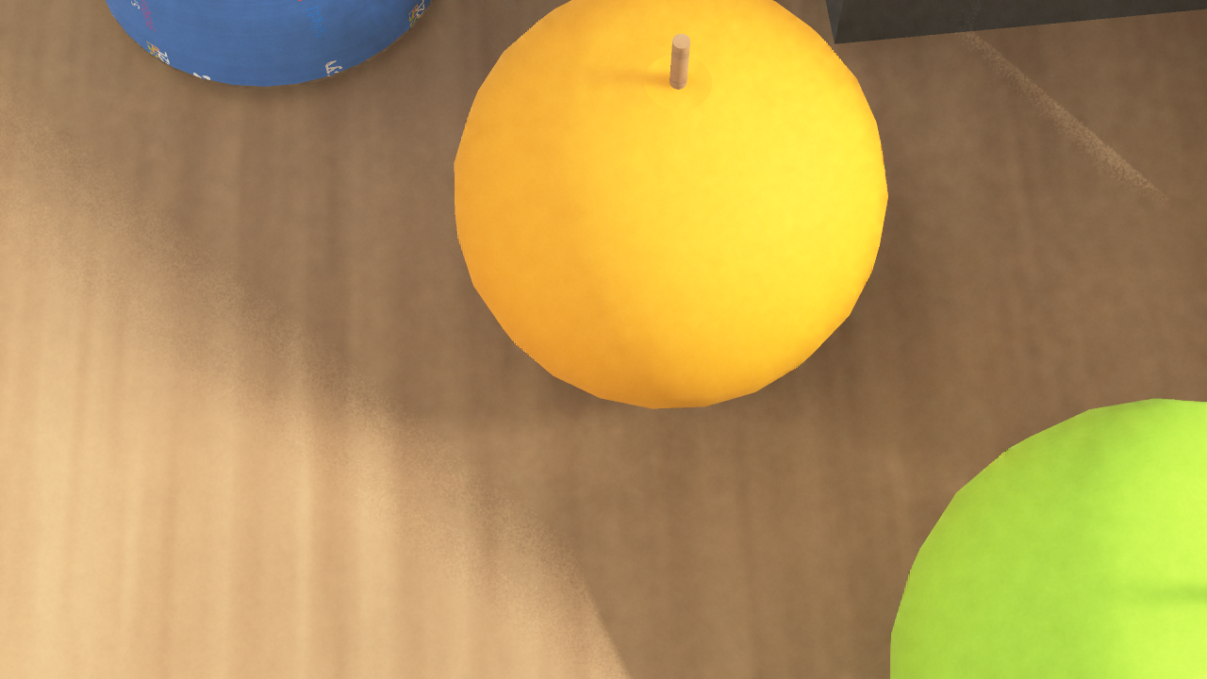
How do pixel (771, 318) and pixel (834, 344) compare, which is closer to the camera?
Options: pixel (834, 344) | pixel (771, 318)
Answer:
pixel (771, 318)
what's the real distance pixel (771, 318) to pixel (748, 660)
Report lengths in inches. Roughly is fine.
Answer:
2 inches
Pixel (702, 99) is how far from the camera?
Options: 11 inches | 23 inches
Answer:
11 inches
depth of pixel (927, 650)
Options: 10 inches | 2 inches | 5 inches
Answer:
10 inches
Need depth of pixel (748, 660) from the camera.
Options: 7 inches | 4 inches | 12 inches | 3 inches
Answer:
12 inches
How far is pixel (836, 208) located from pixel (927, 650)?
Options: 1 inch | 3 inches
Answer:
3 inches
What distance separates pixel (702, 99) from pixel (834, 344)?
Options: 3 inches | 1 inch
Answer:
3 inches
Checking: how far is pixel (547, 334) from my camera right now?
Options: 19 inches | 11 inches | 32 inches | 53 inches
Answer:
11 inches
